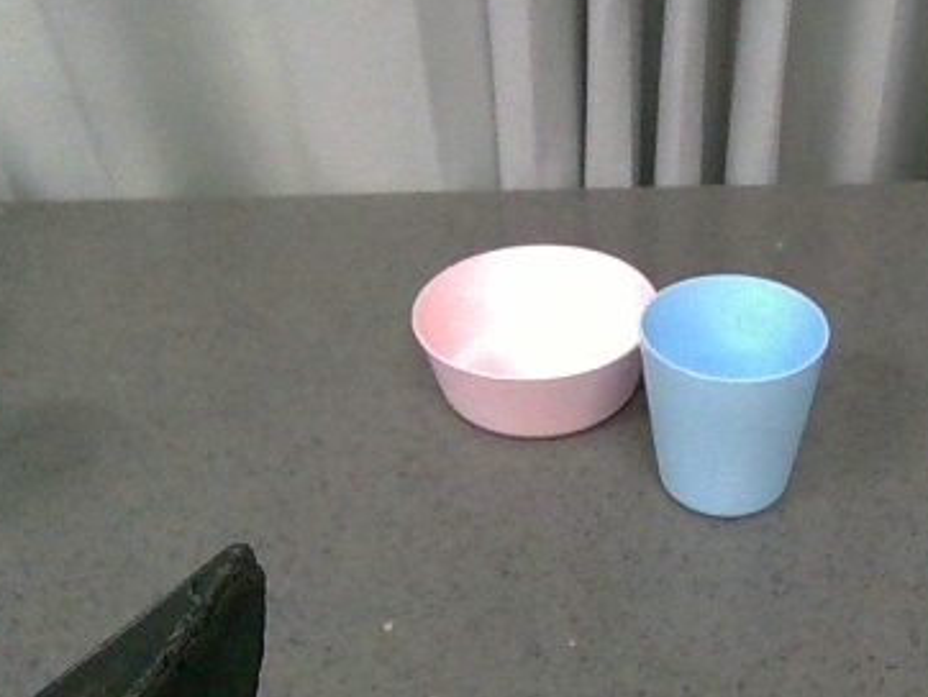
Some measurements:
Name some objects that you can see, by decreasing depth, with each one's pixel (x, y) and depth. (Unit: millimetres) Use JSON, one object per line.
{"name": "pink bowl", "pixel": [524, 342], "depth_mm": 547}
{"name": "light blue cup", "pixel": [731, 362], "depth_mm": 459}

